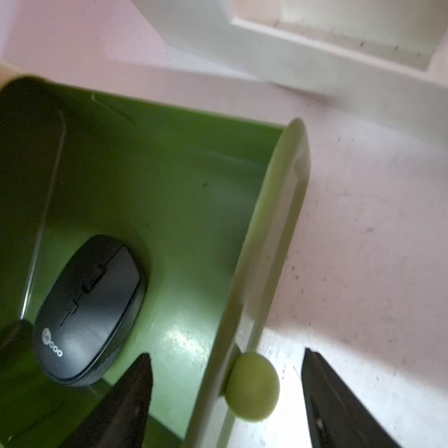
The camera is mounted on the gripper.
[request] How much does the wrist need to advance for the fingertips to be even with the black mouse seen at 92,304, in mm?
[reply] 65 millimetres from the fingertips.
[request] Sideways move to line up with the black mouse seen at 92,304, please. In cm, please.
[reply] Just about 9.5 centimetres left.
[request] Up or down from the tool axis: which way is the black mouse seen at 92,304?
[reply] It's down in the gripper's frame.
